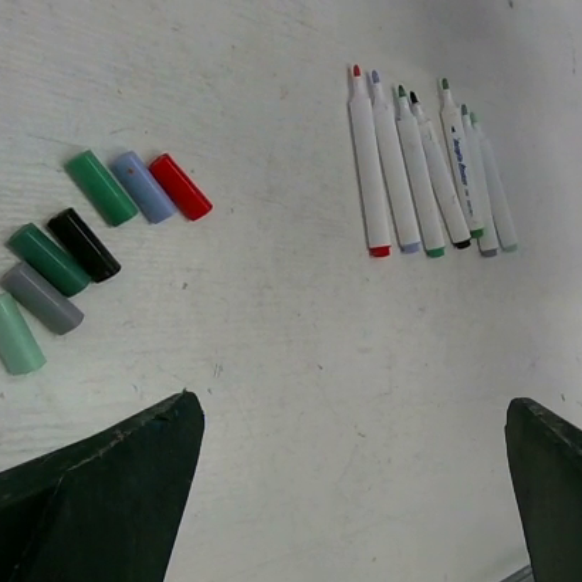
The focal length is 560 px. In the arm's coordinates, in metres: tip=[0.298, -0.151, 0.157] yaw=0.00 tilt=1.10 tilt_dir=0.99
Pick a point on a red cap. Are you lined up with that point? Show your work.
Red cap: at (182, 186)
Spot straight below the gripper: (126, 372)
Offset right in the image ≈ 0.021 m
Offset up in the image ≈ 0.083 m
Image right, in the arm's axes = (cos(yaw), sin(yaw)) = (cos(0.00), sin(0.00)) = (1.000, 0.000)
Image up, in the arm's axes = (-sin(yaw), cos(yaw)) = (0.000, 1.000)
Move = offset right × image right + offset up × image up = 0.021 × (1.000, 0.000) + 0.083 × (0.000, 1.000) = (0.021, 0.083) m
New position = tip + move = (0.298, -0.151) + (0.021, 0.083) = (0.319, -0.068) m
Distance to move = √(0.021² + 0.083²) = 0.086 m
Lined up (within 0.02 m)? 0.086 ≥ 0.02, so no
